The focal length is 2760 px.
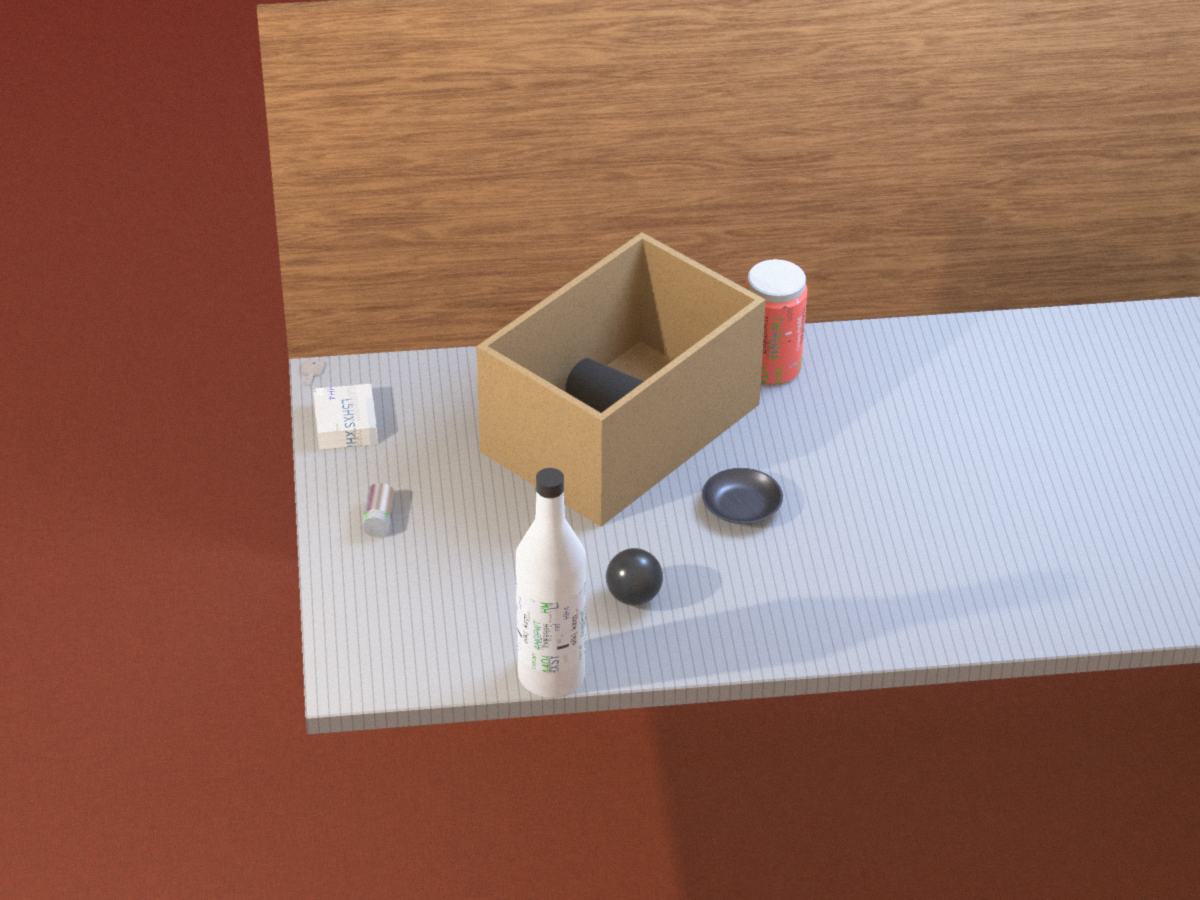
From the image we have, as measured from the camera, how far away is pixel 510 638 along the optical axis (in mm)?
3171

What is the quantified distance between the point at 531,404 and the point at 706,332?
0.30 m

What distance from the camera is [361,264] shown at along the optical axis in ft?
12.74

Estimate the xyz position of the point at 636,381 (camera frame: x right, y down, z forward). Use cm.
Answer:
(4.5, -8.4, 339.2)

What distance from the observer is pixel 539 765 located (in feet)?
12.99

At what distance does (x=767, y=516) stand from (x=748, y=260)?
2.454ft

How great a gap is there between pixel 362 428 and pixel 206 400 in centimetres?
120.5

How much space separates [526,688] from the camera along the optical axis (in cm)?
311.2

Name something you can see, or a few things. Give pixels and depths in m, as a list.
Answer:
- box (345, 416): 3.410 m
- battery (378, 510): 3.280 m

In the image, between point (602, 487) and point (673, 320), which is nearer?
point (602, 487)

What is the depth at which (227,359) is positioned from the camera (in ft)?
15.17

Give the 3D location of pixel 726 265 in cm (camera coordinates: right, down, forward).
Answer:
(18.1, -26.5, 396.0)

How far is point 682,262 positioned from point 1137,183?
2.824 feet

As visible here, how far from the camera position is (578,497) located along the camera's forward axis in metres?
3.31

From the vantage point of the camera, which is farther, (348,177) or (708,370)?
(348,177)

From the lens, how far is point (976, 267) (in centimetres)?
401.6

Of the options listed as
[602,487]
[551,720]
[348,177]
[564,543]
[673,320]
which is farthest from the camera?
[551,720]

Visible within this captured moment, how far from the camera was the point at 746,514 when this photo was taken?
3321 millimetres
